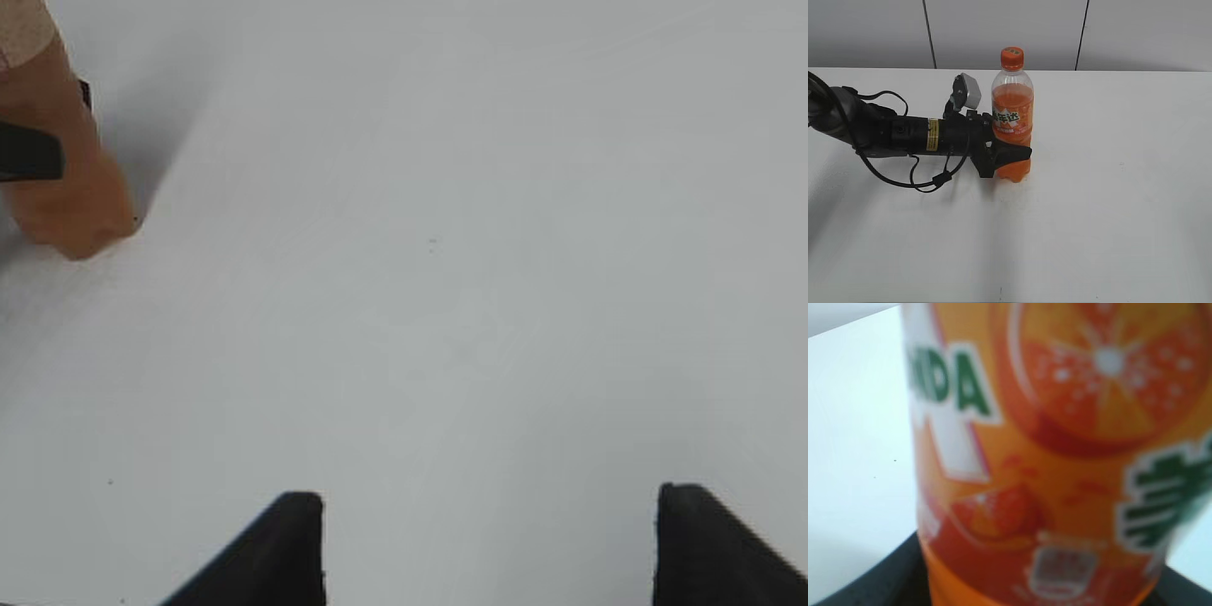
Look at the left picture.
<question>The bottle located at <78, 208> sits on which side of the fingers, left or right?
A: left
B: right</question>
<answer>A</answer>
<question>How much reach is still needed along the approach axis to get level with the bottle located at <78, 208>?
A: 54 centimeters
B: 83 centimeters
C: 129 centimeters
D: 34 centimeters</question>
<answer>D</answer>
